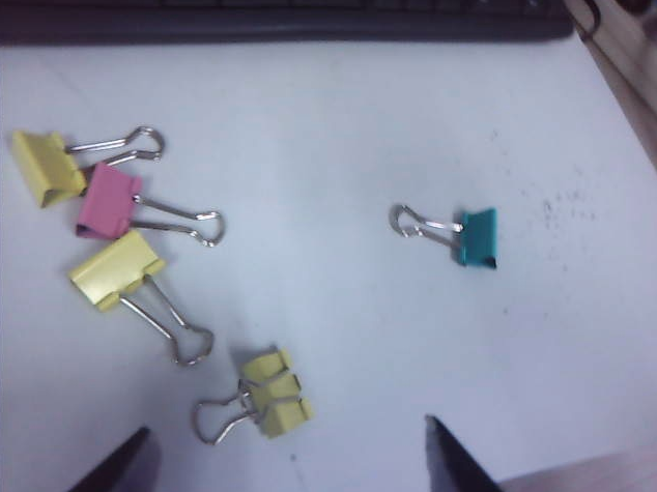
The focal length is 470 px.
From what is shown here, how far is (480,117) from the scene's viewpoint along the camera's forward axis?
0.814 ft

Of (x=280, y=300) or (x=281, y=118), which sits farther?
(x=281, y=118)

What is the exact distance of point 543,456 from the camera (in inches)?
7.21

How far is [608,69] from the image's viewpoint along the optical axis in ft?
1.37

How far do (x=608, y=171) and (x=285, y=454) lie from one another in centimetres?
23.2

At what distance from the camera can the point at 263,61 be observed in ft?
0.71

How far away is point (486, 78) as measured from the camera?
262 mm

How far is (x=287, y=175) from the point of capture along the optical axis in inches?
7.74

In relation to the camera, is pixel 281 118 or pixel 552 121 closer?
pixel 281 118

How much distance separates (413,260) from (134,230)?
0.360 feet

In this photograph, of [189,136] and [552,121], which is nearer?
[189,136]

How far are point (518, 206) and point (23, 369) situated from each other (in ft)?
0.70

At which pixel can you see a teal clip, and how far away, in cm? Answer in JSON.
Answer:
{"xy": [477, 236], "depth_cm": 20.7}

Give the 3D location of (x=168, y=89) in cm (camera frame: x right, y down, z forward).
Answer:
(-6.6, -6.4, 19.5)

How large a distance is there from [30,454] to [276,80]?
0.551 feet

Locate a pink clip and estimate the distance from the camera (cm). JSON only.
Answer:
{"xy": [111, 201], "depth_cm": 16.3}

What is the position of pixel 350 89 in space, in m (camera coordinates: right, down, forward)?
(0.011, -0.075, 0.227)

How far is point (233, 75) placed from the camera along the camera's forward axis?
20.9 cm

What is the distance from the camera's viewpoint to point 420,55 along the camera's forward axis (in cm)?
25.2
